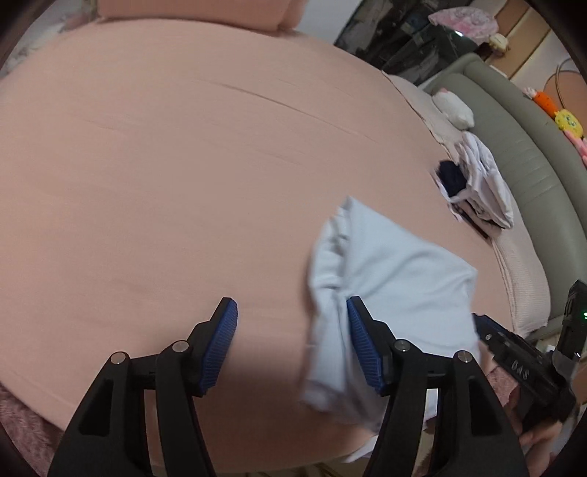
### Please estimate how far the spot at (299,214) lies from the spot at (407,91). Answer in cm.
Approx. 109.5 cm

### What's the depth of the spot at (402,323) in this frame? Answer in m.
Approx. 0.148 m

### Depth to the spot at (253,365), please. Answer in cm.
Approx. 12.3 cm

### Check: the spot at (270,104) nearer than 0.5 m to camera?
Yes

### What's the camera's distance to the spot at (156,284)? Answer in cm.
Approx. 12.2 cm

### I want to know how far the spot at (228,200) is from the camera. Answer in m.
Approx. 0.170 m

